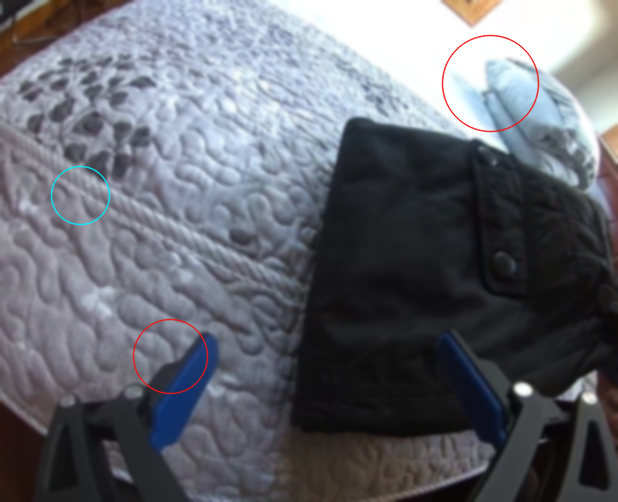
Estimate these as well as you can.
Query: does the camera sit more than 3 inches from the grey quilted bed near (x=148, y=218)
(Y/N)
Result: Y
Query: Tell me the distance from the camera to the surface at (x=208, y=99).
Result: 8.2 inches
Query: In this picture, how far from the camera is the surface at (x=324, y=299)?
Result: 6.1 inches
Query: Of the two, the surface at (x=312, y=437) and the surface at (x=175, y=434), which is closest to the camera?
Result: the surface at (x=175, y=434)
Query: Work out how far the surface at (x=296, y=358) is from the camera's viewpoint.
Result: 6.8 inches
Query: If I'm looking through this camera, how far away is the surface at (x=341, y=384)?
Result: 5.3 inches
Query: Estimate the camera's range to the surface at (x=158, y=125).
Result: 6.8 inches
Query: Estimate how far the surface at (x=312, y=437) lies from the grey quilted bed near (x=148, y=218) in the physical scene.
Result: 6.9 inches
